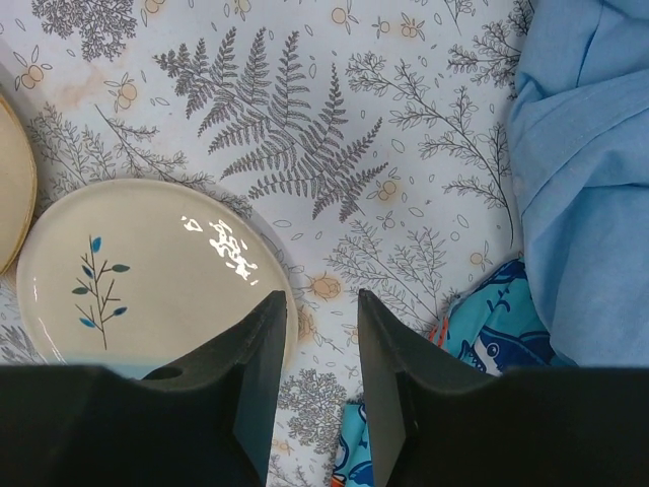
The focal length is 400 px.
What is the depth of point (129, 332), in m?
0.302
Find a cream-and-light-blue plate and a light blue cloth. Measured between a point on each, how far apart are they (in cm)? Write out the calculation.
Cream-and-light-blue plate: at (132, 273), depth ≈ 28.6 cm
Light blue cloth: at (587, 202), depth ≈ 21.2 cm
Gap across the image ≈ 28.3 cm
Depth gap = 28.6 - 21.2 = 7.4 cm
Total distance = √(gap across the image² + depth gap²) = √(28.3² + 7.4²) = 29.3 cm
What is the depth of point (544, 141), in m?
0.209
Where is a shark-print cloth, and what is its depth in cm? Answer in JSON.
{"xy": [498, 326], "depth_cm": 25.8}
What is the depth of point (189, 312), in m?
0.295
